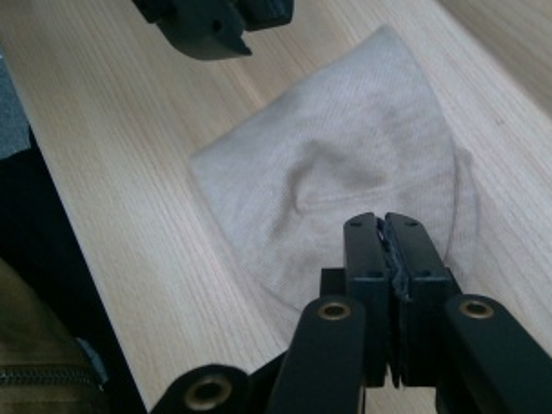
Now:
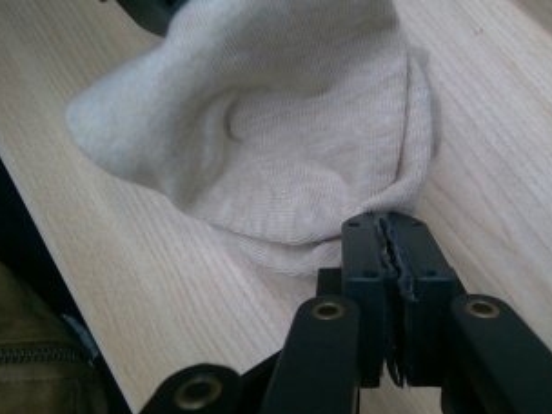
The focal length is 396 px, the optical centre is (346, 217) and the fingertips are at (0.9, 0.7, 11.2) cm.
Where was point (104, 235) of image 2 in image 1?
[150, 278]
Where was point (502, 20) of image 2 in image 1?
[520, 114]
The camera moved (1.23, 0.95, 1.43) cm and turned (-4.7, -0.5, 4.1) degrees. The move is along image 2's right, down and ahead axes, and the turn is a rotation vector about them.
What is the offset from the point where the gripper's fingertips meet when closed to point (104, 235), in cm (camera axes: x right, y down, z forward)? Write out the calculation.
Match in image 1: (150, 278)
Lens distortion: small
Without the rotation = (150, 278) rotated by (4.7, 0.5, -4.1) degrees = (160, 258)
Disparity in x = 160 − 104 = 56 px
Pixels from centre = 160 − 346 = -186 px
Depth = (focal length × move right − pixels from centre × move ahead) / disparity = (396 × 1.23 − (-186) × 1.43) / 56 = (487.08 − (-265.98)) / 56 = 753.06 / 56 = 13.4 cm
Right of the camera = (x − centre x) × depth / focal length = (104 − 346) × 13.4 / 396 = -8.2 cm
Down from the camera = (y − centre y) × depth / focal length = (235 − 217) × 13.4 / 396 = 0.6 cm
Offset = (right, down, depth) − fingertips = (-8.2, 0.6, 13.4) − (0.9, 0.7, 11.2) = (-9.1, -0.1, 2.2) cm
Between the fingers? no
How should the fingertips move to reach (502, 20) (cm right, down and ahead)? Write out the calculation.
Match in image 1: (520, 114)
Lens distortion: small
Without the rotation = (520, 114) rotated by (4.7, 0.5, -4.1) degrees = (520, 65)
Disparity in y = 65 − 20 = 45 px
Pixels from centre = 65 − 217 = -152 px
Depth = (focal length × move down − pixels from centre × move ahead) / disparity = (396 × 0.95 − (-152) × 1.43) / 45 = (376.2 − (-217.36)) / 45 = 593.56 / 45 = 13.2 cm
Right of the camera = (x − centre x) × depth / focal length = (502 − 346) × 13.2 / 396 = 5.2 cm
Down from the camera = (y − centre y) × depth / focal length = (20 − 217) × 13.2 / 396 = -6.6 cm
Offset = (right, down, depth) − fingertips = (5.2, -6.6, 13.2) − (0.9, 0.7, 11.2) = (4.3, -7.3, 2.0) cm
Between the fingers? no
